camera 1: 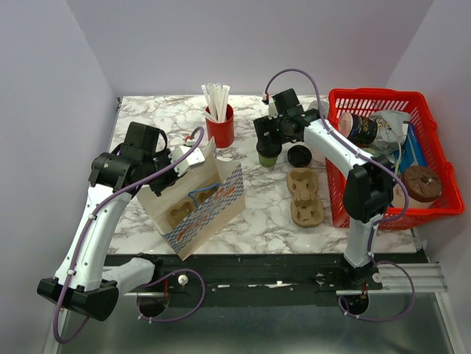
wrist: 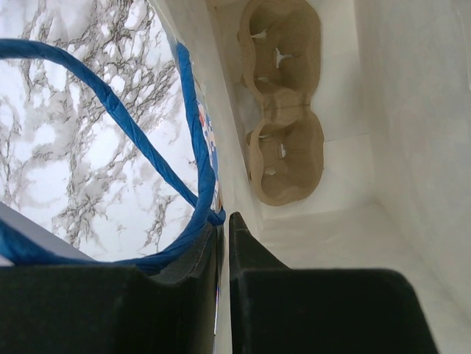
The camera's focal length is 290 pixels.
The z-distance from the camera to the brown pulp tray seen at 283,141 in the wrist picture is 0.348 m.
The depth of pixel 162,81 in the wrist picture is 0.382 m.
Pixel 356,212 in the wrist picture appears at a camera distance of 0.374 m.
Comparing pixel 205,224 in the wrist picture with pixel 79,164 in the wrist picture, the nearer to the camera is pixel 205,224 in the wrist picture.
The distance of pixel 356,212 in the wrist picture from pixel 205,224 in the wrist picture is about 0.304 m.
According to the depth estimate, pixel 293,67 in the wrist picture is 0.327 m from the camera.
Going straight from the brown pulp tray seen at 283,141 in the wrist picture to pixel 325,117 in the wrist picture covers 0.060 m.
